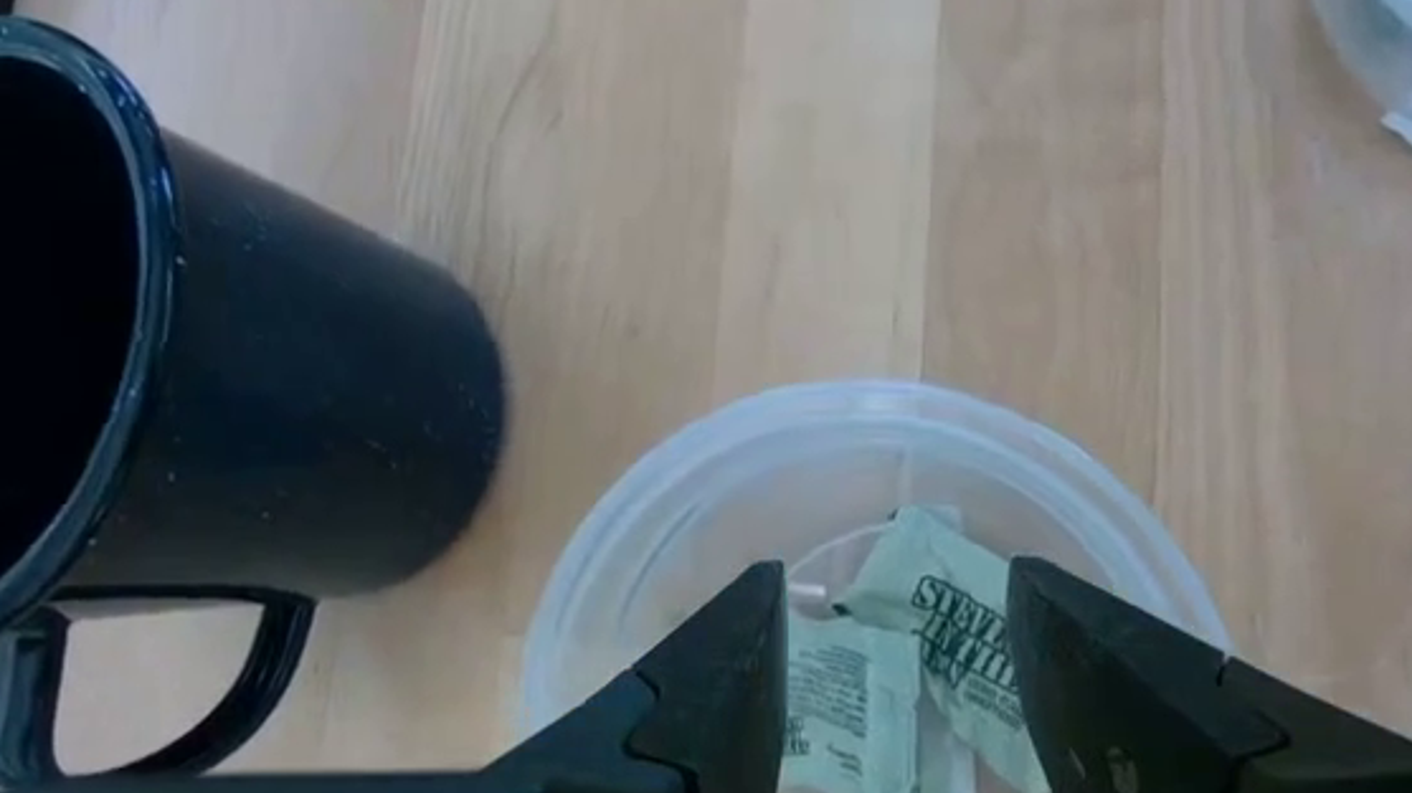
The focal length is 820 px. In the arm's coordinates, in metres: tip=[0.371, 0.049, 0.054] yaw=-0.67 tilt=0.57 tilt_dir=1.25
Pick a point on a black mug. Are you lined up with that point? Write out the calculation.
Black mug: pixel (254, 381)
Where the gripper would land: (928, 589)
Error right in the picture ≈ -0.100 m
Error up in the picture ≈ 0.033 m
Picture right, in the arm's axes = (cos(yaw), sin(yaw)) = (cos(-0.67), sin(-0.67)) = (0.784, -0.621)
Picture up, in the arm's axes = (-sin(yaw), cos(yaw)) = (0.621, 0.784)
Move = error right × picture right + error up × picture up = -0.100 × (0.784, -0.621) + 0.033 × (0.621, 0.784) = (-0.058, 0.088) m
Target = tip + move = (0.371, 0.049) + (-0.058, 0.088) = (0.313, 0.137) m
Length of the move = √((-0.058)² + 0.088²) = 0.105 m
Lined up (within 0.02 m)? 0.105 ≥ 0.02, so no
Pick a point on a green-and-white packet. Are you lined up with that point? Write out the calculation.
Green-and-white packet: pixel (850, 662)
Where the gripper would land: (928, 589)
Error right in the picture ≈ -0.014 m
Error up in the picture ≈ -0.013 m
Picture right, in the arm's axes = (cos(yaw), sin(yaw)) = (cos(-0.67), sin(-0.67)) = (0.784, -0.621)
Picture up, in the arm's axes = (-sin(yaw), cos(yaw)) = (0.621, 0.784)
Move = error right × picture right + error up × picture up = -0.014 × (0.784, -0.621) + (-0.013) × (0.621, 0.784) = (-0.019, -0.001) m
Target = tip + move = (0.371, 0.049) + (-0.019, -0.001) = (0.352, 0.048) m
Length of the move = √((-0.019)² + (-0.001)²) = 0.019 m
Lined up (within 0.02 m)? 0.019 < 0.02, so yes
